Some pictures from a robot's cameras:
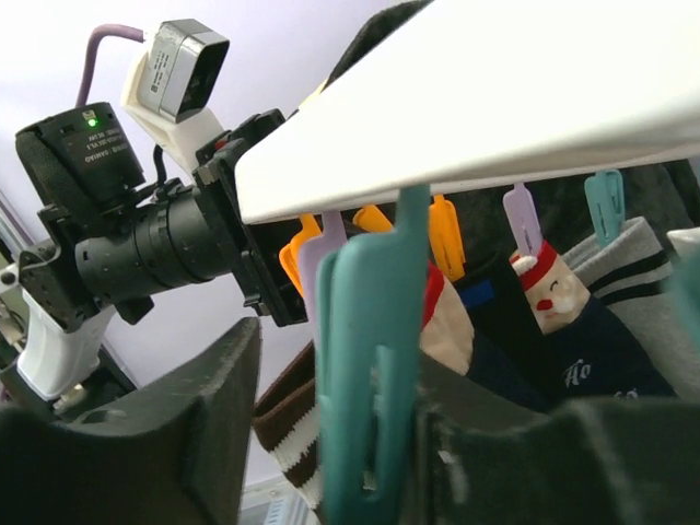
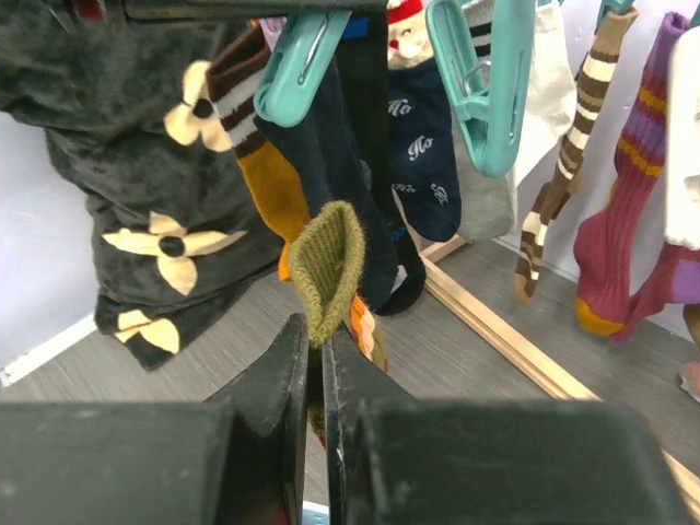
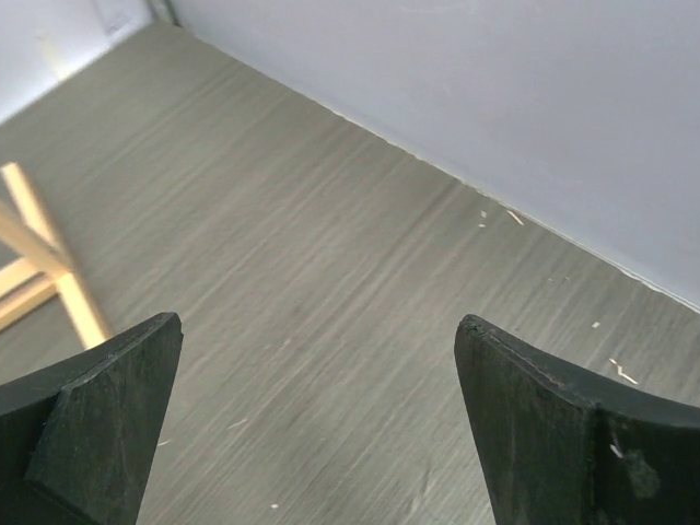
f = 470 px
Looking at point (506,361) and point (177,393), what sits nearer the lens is point (506,361).
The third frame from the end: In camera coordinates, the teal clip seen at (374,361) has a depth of 78 millimeters.
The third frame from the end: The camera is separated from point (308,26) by 631 millimeters.
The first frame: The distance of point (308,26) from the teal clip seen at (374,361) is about 648 millimeters.
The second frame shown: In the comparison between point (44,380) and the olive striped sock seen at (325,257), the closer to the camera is the olive striped sock seen at (325,257).
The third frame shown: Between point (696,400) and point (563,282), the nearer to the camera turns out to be point (696,400).
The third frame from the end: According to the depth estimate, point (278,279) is 246 millimeters from the camera.
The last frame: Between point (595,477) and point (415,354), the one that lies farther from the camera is point (415,354).
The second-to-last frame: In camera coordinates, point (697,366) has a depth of 497 millimeters.
